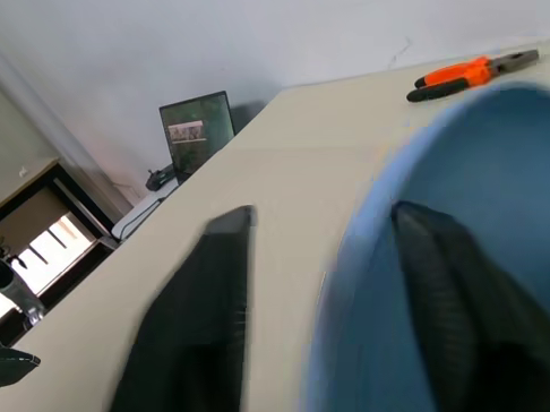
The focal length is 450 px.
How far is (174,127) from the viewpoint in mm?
1007

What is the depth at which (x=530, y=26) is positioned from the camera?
0.481m

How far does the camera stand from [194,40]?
864mm

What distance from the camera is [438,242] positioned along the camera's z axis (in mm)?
79

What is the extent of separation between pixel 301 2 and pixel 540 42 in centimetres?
33.5

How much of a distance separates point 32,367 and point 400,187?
0.233 m

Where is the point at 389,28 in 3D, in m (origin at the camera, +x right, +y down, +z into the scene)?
(0.158, -0.243, 0.598)

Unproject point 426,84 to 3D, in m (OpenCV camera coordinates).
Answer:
(0.182, -0.147, 0.529)

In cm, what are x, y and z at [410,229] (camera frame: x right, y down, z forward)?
(2.6, 0.4, 8.7)

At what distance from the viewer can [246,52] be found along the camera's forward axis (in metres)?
0.807

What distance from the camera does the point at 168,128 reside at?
40.49 inches

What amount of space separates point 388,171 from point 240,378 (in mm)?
58

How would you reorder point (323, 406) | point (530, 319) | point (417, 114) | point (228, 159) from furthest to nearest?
point (228, 159), point (417, 114), point (323, 406), point (530, 319)

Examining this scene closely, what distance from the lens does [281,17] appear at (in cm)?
70.4

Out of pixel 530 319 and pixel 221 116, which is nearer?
pixel 530 319

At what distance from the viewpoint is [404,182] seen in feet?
0.334

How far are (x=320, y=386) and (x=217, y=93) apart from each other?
0.828 meters

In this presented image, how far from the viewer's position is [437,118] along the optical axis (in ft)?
0.366

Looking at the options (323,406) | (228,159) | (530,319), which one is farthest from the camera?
(228,159)

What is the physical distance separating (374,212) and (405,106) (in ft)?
1.560

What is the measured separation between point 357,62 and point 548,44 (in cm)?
27.1

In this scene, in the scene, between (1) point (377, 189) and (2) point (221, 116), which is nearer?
(1) point (377, 189)

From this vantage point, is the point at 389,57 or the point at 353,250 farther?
the point at 389,57
